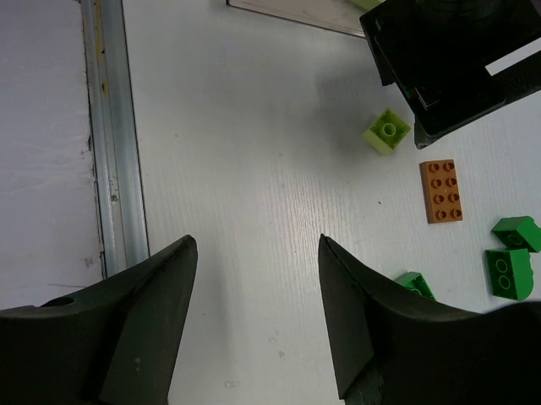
Would a gripper moving from the green square brick seen at (x=519, y=232) to the green lego seen at (x=390, y=130) need to go rightward in the frame? Answer: no
From the camera's point of view, which way should the gripper move to get away from the orange-brown lego seen at (x=440, y=185), left or right? Answer: left
In the camera image, which way does the gripper travel when it goes straight from the green lego seen at (x=390, y=130) over to the green square brick seen at (x=519, y=232): right or left? Answer: right
Going by the picture, should the orange-brown lego seen at (x=440, y=185) be shifted left or right to make it less off-centre? Answer: left
